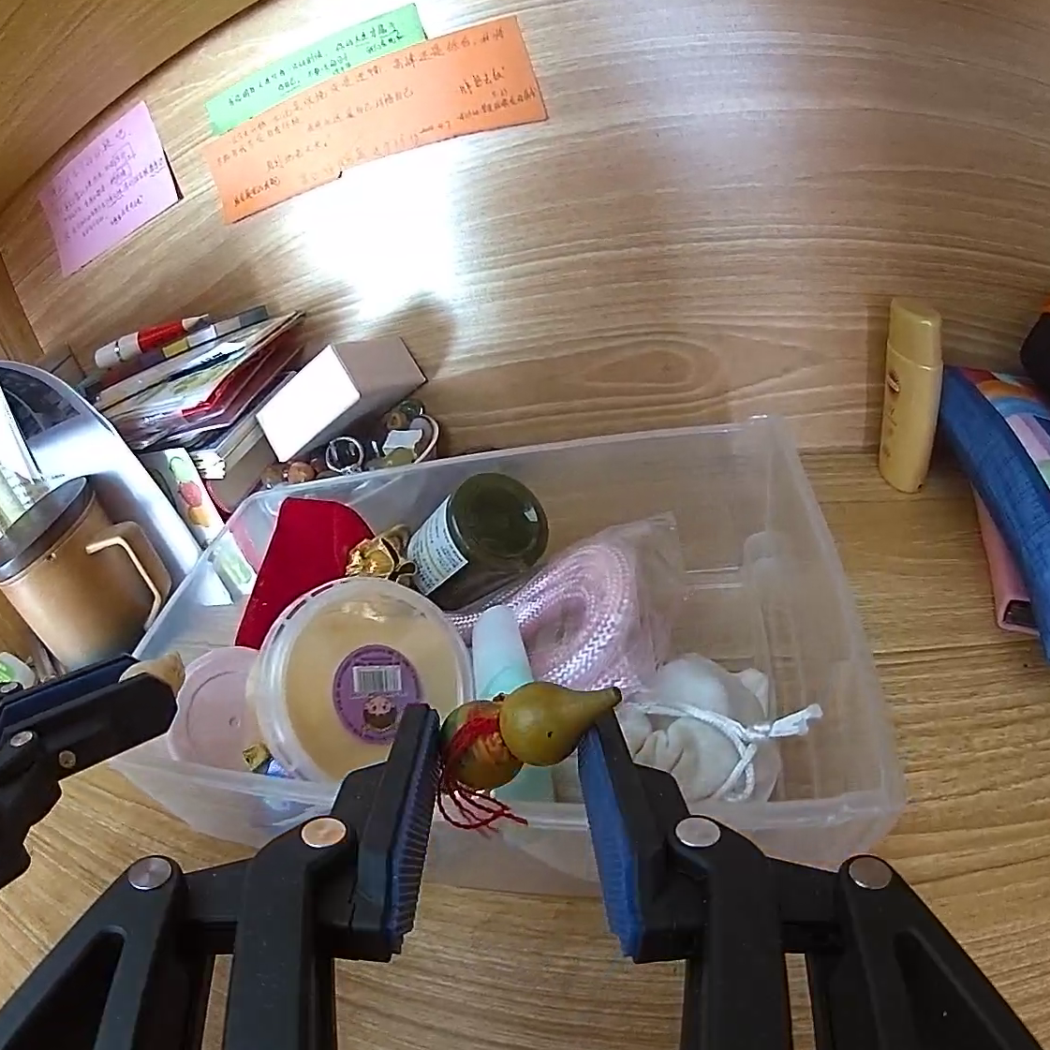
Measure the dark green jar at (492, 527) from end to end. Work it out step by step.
Actual size ≈ 5.7 cm
Edge pixels: (417, 575), (537, 499)
Size in the image = √((537 - 417)² + (575 - 499)²) = 142 px
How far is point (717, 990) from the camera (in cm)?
4.9
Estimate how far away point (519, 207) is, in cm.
26.3
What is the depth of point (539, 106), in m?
0.219
